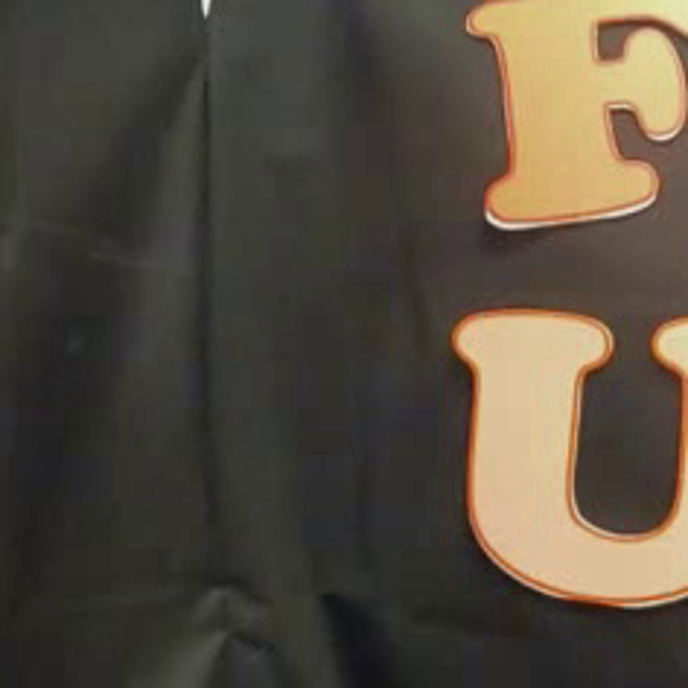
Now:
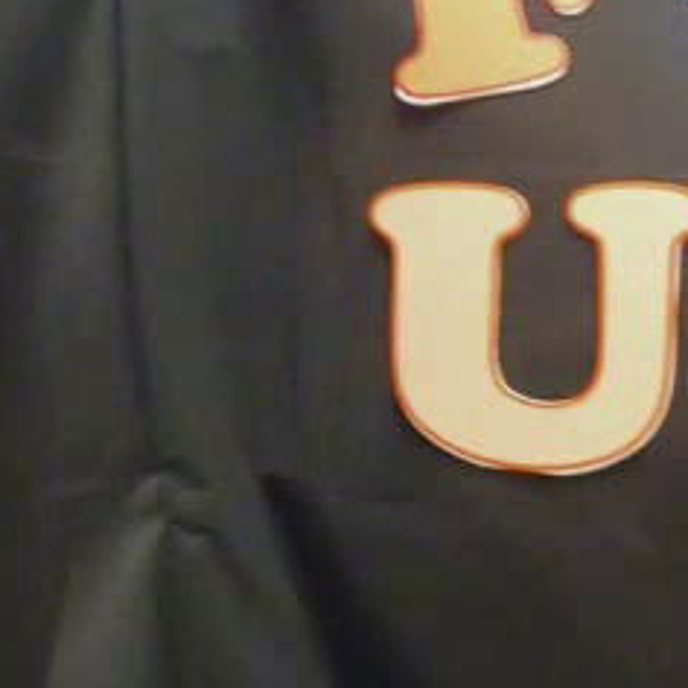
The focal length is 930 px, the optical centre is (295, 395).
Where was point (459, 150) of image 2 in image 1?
[546, 277]
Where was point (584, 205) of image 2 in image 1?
[670, 339]
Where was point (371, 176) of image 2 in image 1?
[456, 300]
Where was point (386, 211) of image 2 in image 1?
[470, 337]
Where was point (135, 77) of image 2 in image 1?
[221, 180]
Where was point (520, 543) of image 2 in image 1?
[582, 669]
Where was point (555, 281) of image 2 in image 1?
[637, 414]
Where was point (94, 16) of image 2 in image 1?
[183, 117]
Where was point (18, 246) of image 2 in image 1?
[99, 347]
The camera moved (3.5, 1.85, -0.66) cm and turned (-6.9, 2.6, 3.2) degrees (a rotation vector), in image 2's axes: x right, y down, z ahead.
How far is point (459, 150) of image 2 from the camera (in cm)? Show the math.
In image 1: (546, 277)
Lens distortion: too large to triangulate
Depth ≈ 92.0 cm
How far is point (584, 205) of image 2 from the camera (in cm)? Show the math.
In image 1: (670, 339)
Lens distortion: too large to triangulate
Depth ≈ 86.1 cm
